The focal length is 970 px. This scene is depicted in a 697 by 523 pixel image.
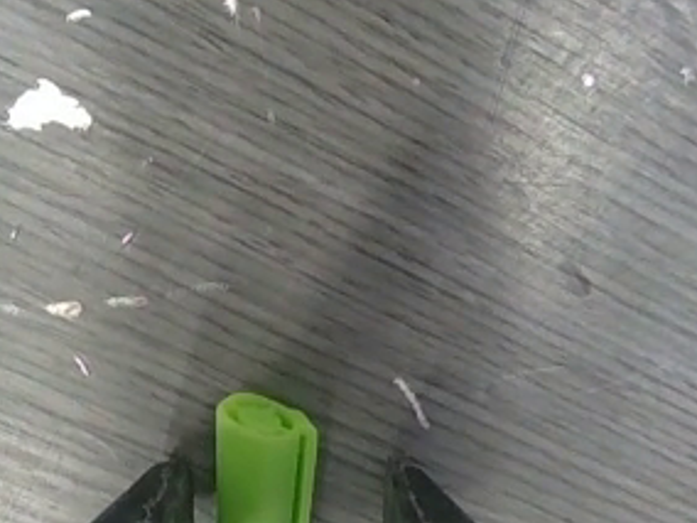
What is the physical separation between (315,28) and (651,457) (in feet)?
0.265

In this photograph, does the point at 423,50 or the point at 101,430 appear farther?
the point at 101,430

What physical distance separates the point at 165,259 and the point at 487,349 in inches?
1.85

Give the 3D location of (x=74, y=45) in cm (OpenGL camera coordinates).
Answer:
(-3.4, 2.6, -12.0)

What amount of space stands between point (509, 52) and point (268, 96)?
30mm

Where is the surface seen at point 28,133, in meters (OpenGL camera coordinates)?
(-0.041, 0.016, -0.124)

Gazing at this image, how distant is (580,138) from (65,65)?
65 millimetres

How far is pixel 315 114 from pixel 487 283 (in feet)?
0.109

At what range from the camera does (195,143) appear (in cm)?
12.5

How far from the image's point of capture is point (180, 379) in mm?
139

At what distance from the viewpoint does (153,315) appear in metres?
0.135

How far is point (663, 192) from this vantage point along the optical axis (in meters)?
0.129

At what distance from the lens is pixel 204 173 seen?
0.416 feet

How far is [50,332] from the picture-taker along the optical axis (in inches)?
5.35

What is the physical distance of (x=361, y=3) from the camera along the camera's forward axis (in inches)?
4.68

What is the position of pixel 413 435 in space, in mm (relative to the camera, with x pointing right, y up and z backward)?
(10, -26, -144)

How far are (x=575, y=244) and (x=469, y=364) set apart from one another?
0.023 metres

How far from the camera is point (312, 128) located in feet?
0.409

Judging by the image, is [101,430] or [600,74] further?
[101,430]

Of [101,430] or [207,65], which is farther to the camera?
[101,430]

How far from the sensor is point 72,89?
0.122 m
